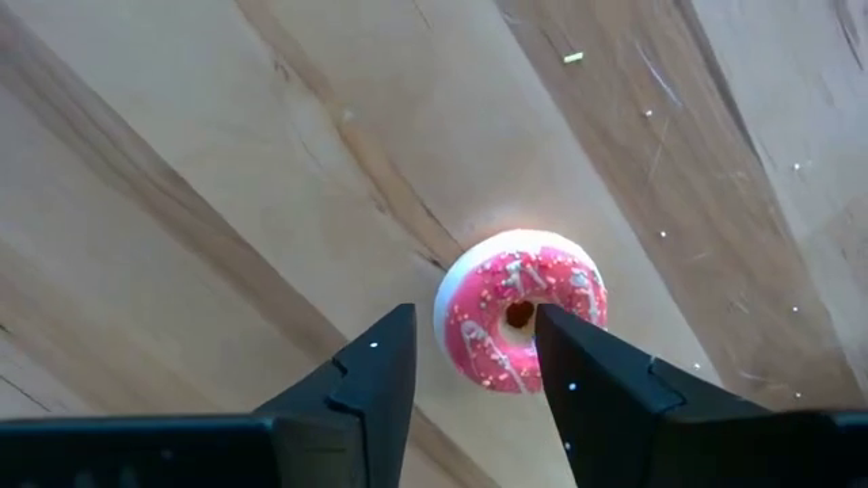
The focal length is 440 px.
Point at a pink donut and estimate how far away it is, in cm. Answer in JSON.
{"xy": [522, 266], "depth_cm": 11.2}
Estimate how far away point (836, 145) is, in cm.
13.3
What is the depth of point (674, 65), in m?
0.118
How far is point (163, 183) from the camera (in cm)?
10.9
